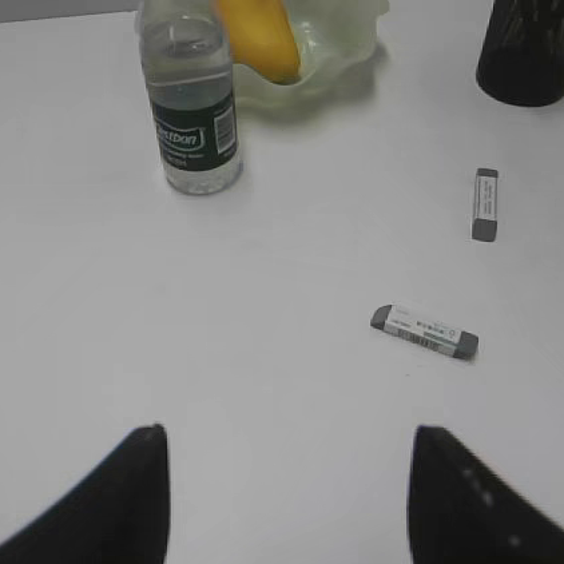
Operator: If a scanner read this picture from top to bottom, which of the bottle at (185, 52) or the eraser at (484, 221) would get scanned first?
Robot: The bottle
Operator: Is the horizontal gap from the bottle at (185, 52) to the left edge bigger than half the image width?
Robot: No
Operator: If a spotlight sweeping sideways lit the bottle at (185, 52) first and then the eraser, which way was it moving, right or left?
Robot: Right
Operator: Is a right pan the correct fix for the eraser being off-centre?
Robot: Yes
